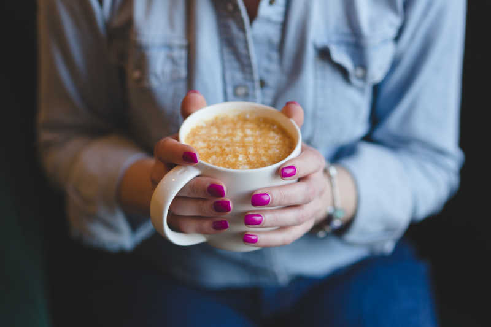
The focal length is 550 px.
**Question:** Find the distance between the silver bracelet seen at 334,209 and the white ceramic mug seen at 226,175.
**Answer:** approximately 16.7 cm

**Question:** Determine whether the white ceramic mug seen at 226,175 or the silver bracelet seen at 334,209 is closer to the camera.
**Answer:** the white ceramic mug

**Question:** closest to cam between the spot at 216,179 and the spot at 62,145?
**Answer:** the spot at 216,179

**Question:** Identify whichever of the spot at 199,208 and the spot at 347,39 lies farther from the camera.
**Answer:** the spot at 347,39

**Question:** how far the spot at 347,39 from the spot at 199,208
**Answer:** approximately 23.2 cm

